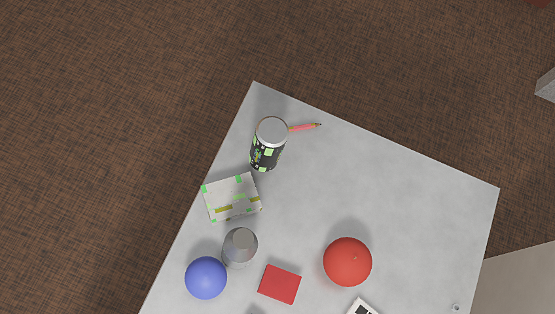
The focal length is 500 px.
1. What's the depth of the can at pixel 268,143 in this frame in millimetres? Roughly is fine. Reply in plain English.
The depth at the can at pixel 268,143 is 768mm.
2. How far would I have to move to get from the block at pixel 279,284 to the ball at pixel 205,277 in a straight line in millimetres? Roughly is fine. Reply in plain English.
The block at pixel 279,284 and the ball at pixel 205,277 sit about 126mm from each other.
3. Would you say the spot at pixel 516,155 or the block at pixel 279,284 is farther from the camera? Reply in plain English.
Of the spot at pixel 516,155 and the block at pixel 279,284, the more distant from the viewpoint is the spot at pixel 516,155.
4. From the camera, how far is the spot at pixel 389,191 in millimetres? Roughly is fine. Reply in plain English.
The depth of the spot at pixel 389,191 is 914mm.
